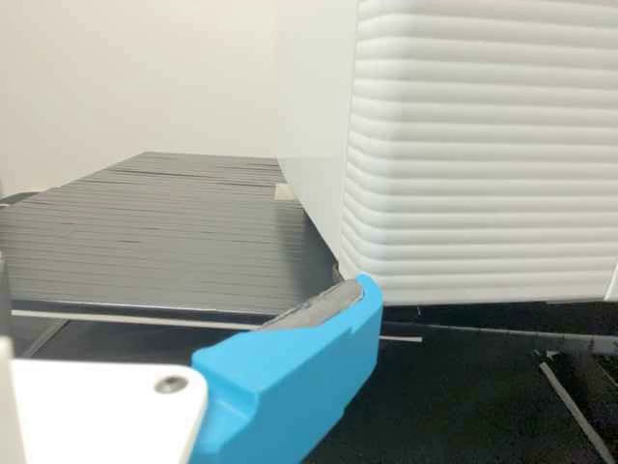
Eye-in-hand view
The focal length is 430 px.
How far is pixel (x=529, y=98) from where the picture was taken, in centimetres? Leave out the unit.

17.9

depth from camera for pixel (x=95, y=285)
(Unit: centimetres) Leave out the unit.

31.1

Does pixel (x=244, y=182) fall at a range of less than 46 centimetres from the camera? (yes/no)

No

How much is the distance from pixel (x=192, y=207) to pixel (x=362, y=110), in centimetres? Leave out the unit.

36.7

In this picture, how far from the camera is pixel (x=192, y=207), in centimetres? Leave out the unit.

52.4

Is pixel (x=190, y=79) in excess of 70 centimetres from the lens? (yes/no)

Yes

